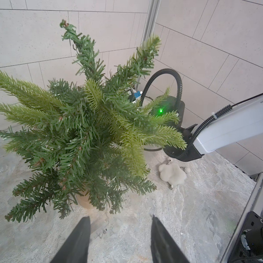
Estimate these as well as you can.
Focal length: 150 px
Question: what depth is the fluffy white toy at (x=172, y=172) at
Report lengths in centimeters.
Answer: Looks like 49.6 cm.

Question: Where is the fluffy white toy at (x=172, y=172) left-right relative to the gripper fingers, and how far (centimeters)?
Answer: Roughly 17.5 cm to the right.

